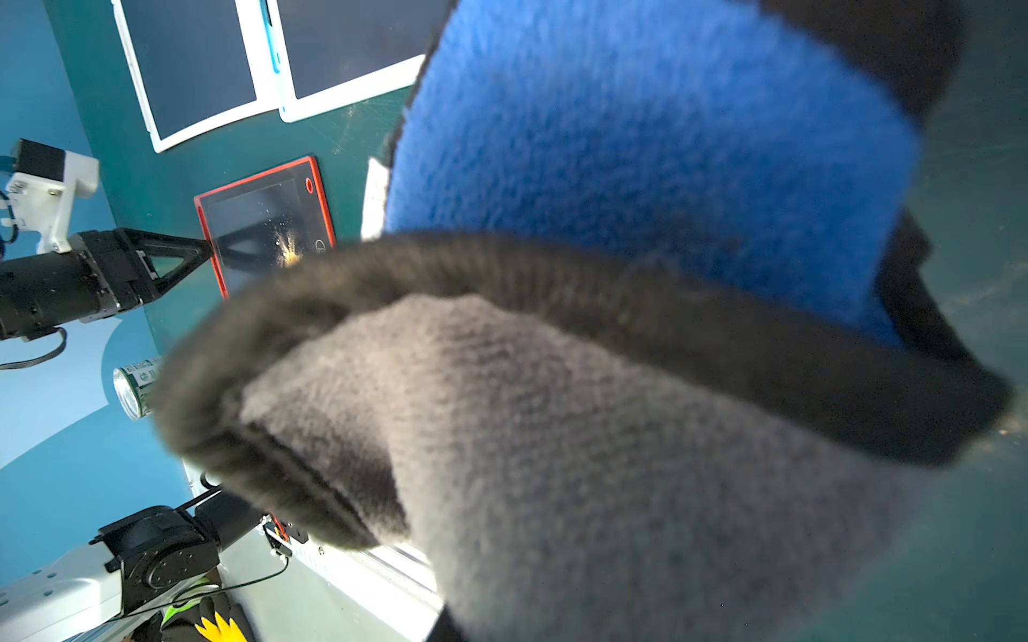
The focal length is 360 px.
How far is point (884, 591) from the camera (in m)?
0.17
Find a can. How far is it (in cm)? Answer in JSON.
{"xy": [134, 389], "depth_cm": 49.0}
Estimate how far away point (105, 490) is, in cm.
59.6
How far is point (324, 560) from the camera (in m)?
0.46
